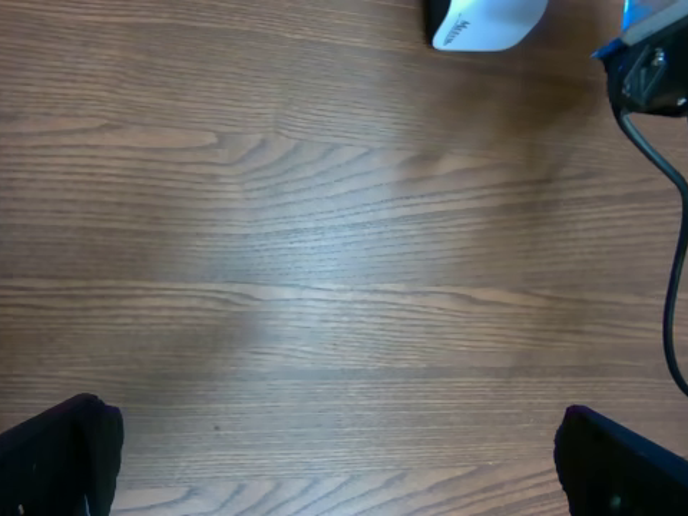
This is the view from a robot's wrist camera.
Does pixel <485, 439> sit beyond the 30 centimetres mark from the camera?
yes

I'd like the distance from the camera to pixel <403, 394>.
41.2 centimetres

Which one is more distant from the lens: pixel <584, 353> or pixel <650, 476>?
pixel <584, 353>

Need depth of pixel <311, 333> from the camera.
39.4 centimetres

